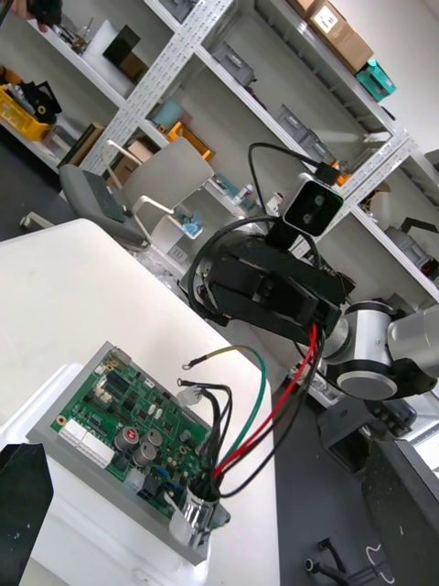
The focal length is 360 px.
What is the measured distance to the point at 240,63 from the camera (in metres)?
2.301

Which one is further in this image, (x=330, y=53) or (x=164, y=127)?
(x=164, y=127)

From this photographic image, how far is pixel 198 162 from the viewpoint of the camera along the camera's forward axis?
6.629ft

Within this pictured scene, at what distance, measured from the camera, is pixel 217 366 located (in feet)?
2.947

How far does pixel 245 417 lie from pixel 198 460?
45.2cm

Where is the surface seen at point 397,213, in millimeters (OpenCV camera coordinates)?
(1391, -599, 2742)

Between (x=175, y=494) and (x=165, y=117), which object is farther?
(x=165, y=117)

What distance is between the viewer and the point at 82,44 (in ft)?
7.833

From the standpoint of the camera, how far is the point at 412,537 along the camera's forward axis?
0.083m

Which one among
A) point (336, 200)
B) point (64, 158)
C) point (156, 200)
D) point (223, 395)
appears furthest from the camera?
point (64, 158)

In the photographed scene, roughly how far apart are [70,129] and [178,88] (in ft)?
2.793

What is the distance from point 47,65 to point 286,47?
171.6cm

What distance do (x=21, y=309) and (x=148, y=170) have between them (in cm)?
173.1

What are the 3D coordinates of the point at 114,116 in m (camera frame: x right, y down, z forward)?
(-0.707, -1.218, 2.481)

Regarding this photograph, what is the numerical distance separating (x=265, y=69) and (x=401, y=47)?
0.880m

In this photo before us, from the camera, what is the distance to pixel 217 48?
2.326 meters

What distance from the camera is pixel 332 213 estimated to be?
31.8cm

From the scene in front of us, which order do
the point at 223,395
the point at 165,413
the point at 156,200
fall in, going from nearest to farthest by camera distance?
the point at 165,413, the point at 223,395, the point at 156,200

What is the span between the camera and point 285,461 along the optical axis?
6.946 ft

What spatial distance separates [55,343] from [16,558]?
20.97 inches

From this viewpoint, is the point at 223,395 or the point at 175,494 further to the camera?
the point at 223,395

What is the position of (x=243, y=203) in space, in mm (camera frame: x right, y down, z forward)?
(200, -645, 2637)

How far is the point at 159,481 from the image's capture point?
335 millimetres
